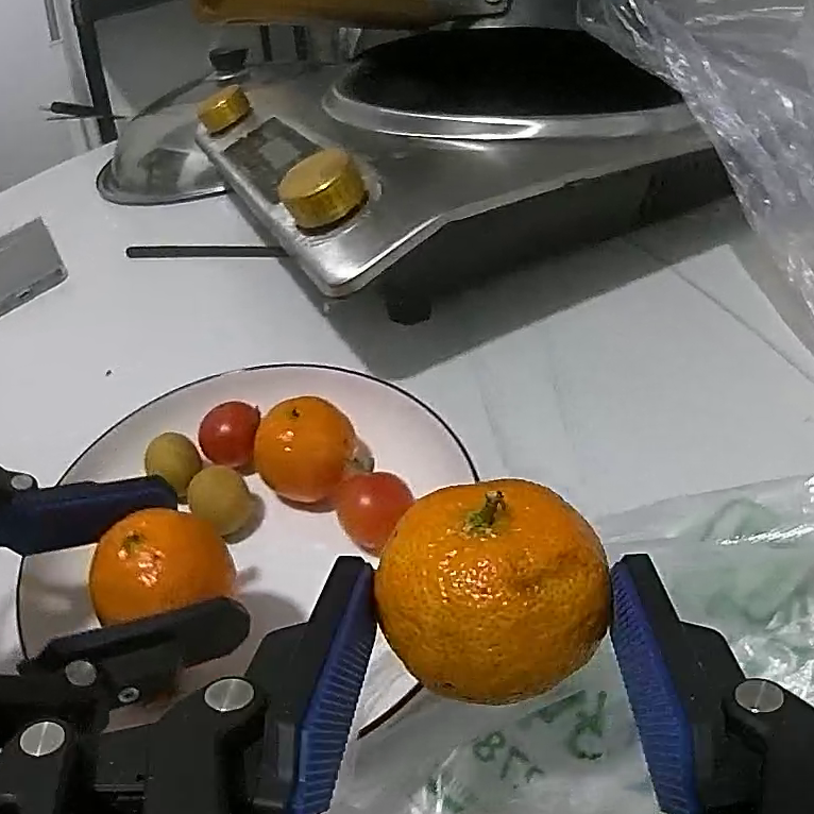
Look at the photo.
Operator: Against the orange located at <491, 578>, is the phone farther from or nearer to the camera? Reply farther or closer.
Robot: Farther.
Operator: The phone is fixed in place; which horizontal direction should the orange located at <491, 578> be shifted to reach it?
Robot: Left.
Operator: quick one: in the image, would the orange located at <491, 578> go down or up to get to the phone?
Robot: Up.
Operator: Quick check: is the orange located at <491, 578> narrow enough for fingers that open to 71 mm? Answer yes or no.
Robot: Yes.
